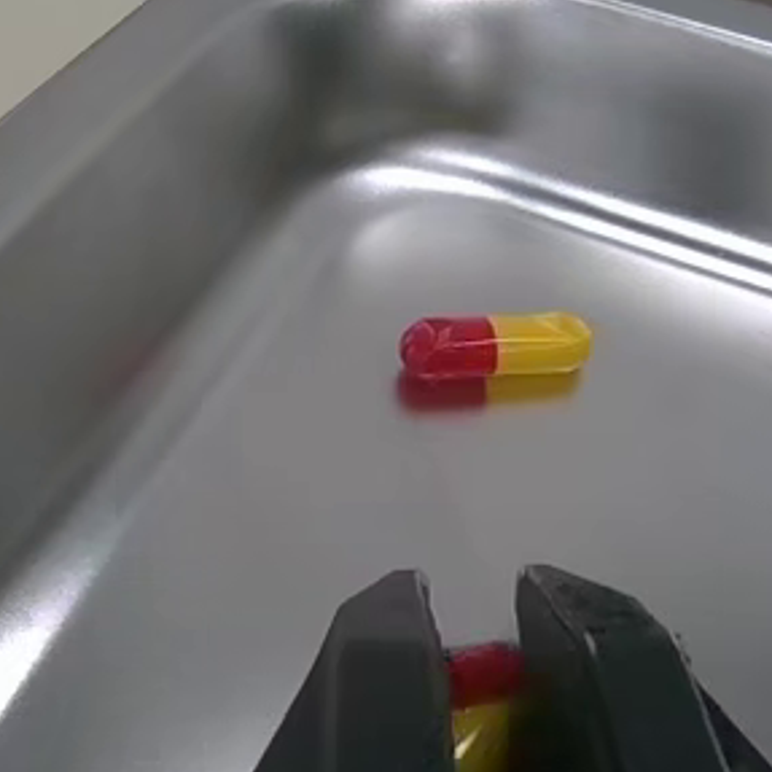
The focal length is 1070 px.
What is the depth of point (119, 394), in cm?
11.7
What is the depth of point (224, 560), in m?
0.110
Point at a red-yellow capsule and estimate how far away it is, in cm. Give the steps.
Pixel: (544, 340)
Edges: (401, 350), (589, 341)
Size in the image = √((589 − 401)² + (350 − 341)²) = 188 px
True size ≈ 2.3 cm
Depth = focal length × true size / size in the image = 1070 × 2.3 / 188 = 13.1 cm
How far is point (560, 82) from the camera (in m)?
0.142
